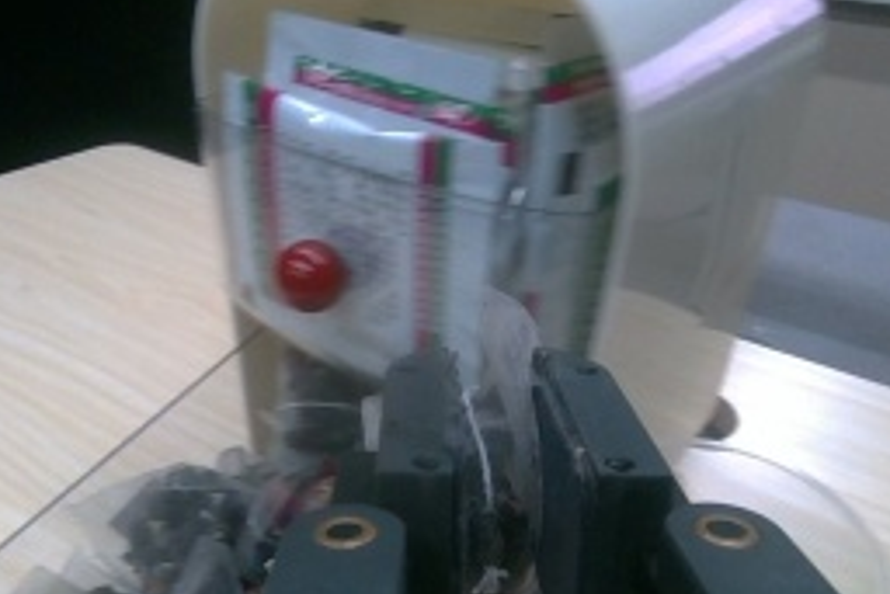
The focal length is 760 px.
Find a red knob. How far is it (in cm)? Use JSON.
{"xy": [311, 269], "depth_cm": 17.5}
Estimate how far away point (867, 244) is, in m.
2.036
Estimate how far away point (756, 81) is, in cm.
18.9
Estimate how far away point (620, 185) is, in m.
0.155
